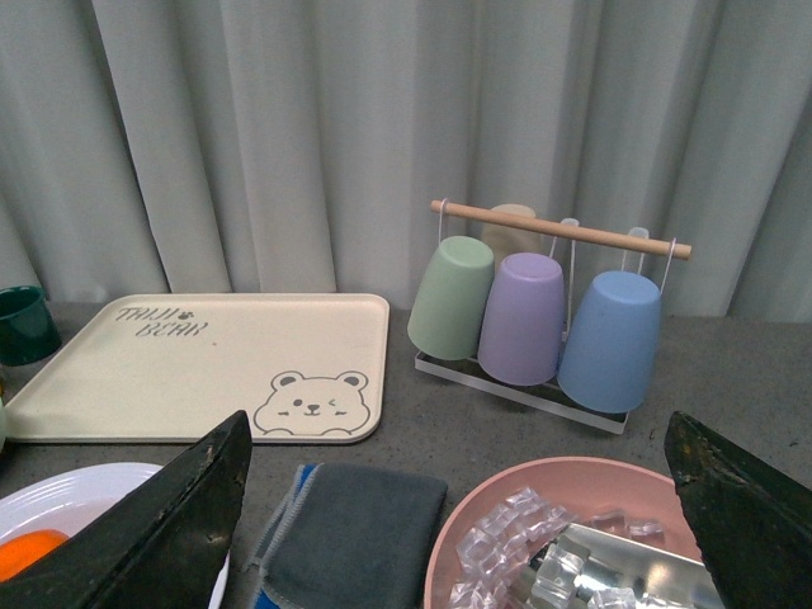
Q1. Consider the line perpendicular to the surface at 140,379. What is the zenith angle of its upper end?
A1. 2°.

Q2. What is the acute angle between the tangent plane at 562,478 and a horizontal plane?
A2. 80°.

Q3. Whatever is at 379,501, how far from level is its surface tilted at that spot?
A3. 4°.

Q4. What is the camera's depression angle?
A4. 29°.

